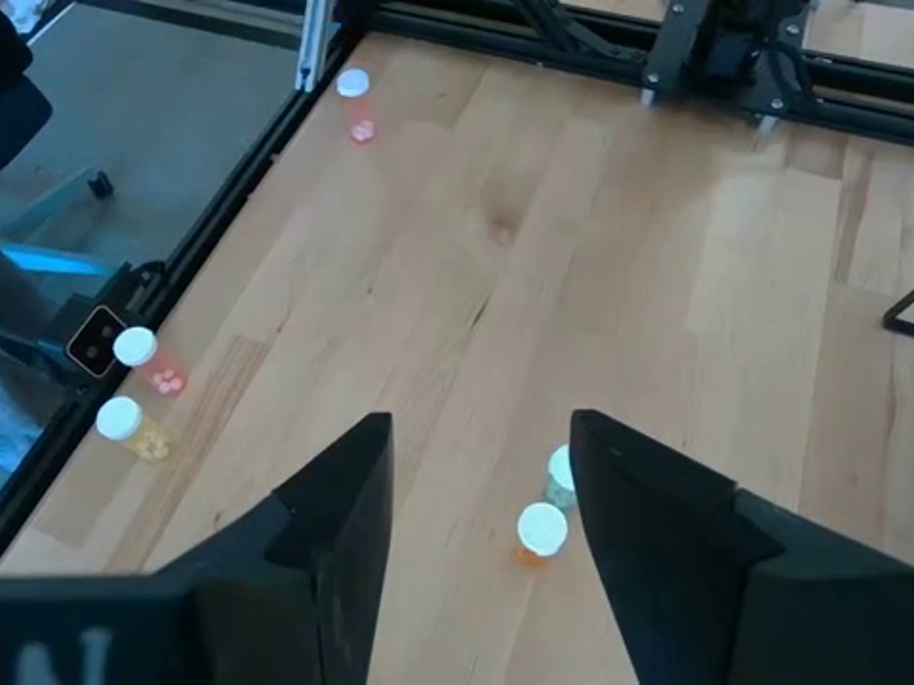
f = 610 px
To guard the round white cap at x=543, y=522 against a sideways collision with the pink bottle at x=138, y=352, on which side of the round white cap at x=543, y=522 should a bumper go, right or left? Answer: left
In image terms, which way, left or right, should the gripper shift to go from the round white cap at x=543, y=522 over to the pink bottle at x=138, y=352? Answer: left
